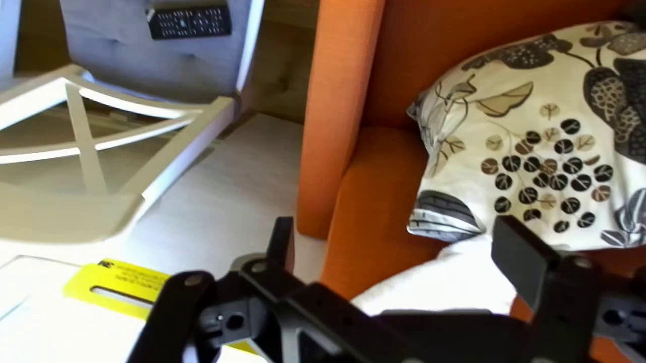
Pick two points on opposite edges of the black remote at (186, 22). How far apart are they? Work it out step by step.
Actual span ≈ 15.9 cm
Edges: (148, 25), (230, 19)
Apparent span = √((230 − 148)² + (25 − 19)²) = 82 px
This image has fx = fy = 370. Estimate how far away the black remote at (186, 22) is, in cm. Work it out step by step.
Distance = focal length × actual span / apparent span = 370 × 15.9 / 82 = 71.7 cm
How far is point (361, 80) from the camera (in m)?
0.545
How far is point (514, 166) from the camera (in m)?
0.441
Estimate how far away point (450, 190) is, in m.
0.437
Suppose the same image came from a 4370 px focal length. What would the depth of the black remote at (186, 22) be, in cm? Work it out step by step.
Distance = focal length × actual span / apparent span = 4370 × 15.9 / 82 = 847.4 cm
